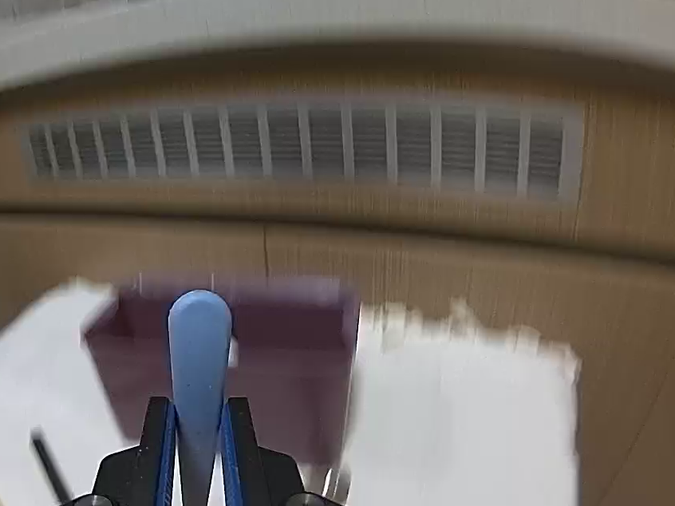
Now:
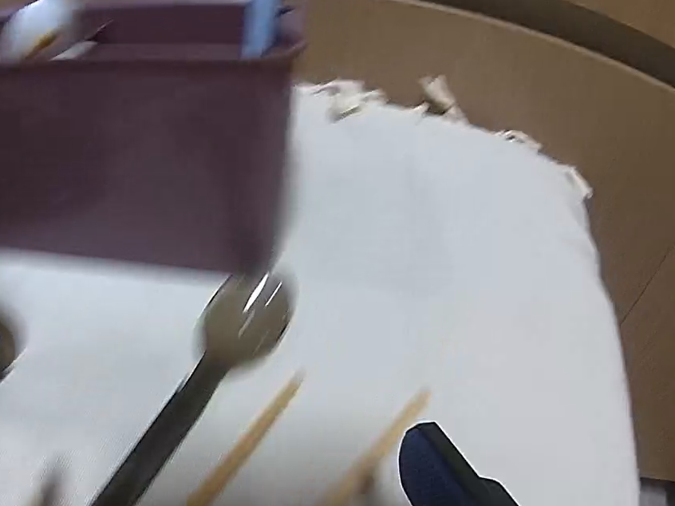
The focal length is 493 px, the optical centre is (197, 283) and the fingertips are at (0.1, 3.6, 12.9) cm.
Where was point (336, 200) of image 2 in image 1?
[382, 413]
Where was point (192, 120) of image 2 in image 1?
[292, 380]
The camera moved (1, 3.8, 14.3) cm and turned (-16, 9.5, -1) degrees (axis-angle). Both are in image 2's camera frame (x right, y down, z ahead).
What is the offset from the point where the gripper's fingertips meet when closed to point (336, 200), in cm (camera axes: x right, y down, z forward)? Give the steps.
In image 1: (382, 413)
Lens distortion: too large to triangulate
Depth ≈ 25.4 cm
Right of the camera ≈ 7.5 cm
Down from the camera ≈ -4.4 cm
From the fingertips = (right, down, depth) - fingertips = (7.5, -4.4, 25.4) - (0.1, 3.6, 12.9) = (7.4, -8.0, 12.5) cm
Would closing now pinch that exact spot? no
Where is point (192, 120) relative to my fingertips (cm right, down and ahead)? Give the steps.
In image 1: (292, 380)
Lens distortion: too large to triangulate
Depth ≈ 16.5 cm
Right of the camera ≈ -0.2 cm
Down from the camera ≈ -5.7 cm
From the fingertips = (right, down, depth) - fingertips = (-0.2, -5.7, 16.5) - (0.1, 3.6, 12.9) = (-0.3, -9.3, 3.6) cm
Would closing now pinch that exact spot? no
